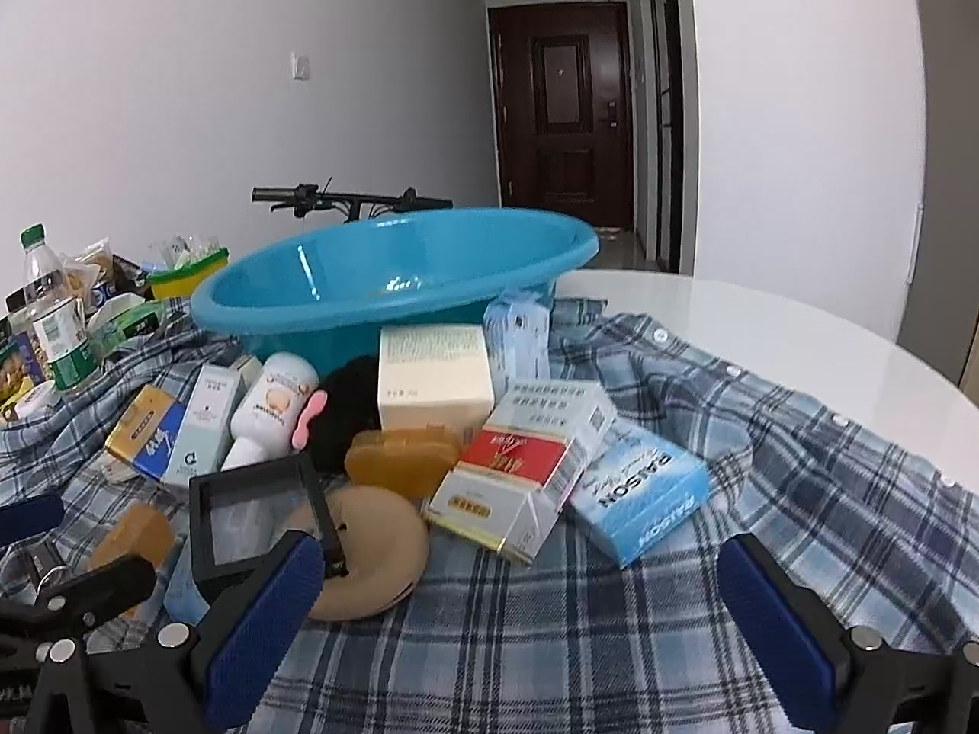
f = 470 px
quick check: the small white box near (435, 380) or the blue basin closer to cam?
1) the small white box 2) the blue basin
1
